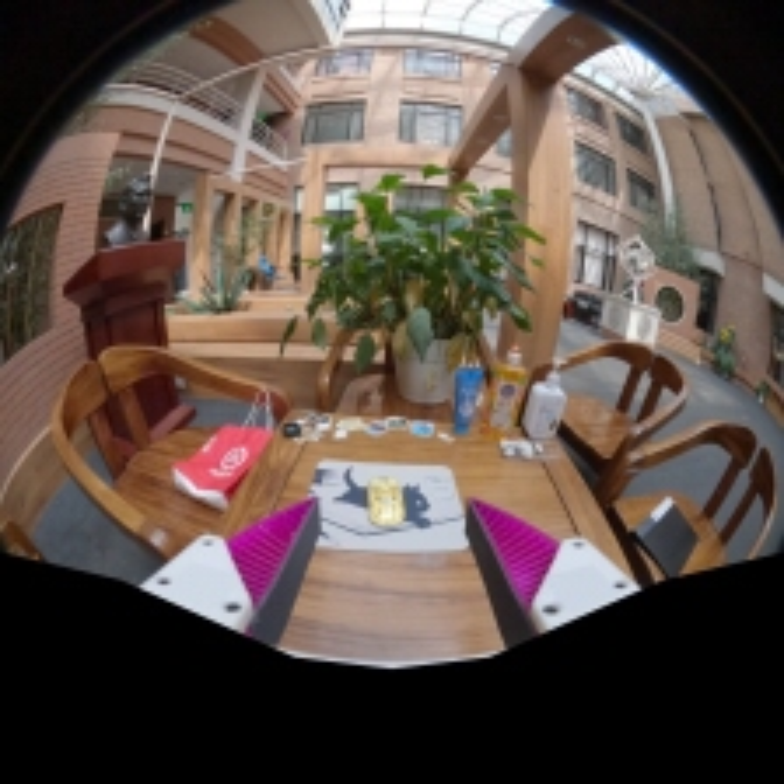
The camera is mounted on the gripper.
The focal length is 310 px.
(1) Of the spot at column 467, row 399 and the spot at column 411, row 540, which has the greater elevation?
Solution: spot at column 467, row 399
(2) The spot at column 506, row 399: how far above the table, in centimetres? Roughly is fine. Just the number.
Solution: 10
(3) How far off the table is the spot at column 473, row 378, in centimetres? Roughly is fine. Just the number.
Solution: 13
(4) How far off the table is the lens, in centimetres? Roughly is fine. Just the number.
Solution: 38
